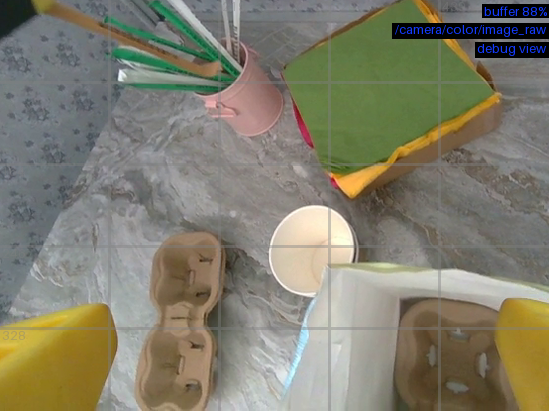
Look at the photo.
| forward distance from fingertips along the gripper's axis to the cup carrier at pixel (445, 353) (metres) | 0.204 |
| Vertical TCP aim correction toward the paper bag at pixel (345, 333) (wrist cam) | down |
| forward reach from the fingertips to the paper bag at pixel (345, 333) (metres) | 0.105 |
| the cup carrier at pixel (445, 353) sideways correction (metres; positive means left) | -0.144 |
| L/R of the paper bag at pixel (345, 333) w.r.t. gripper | right |
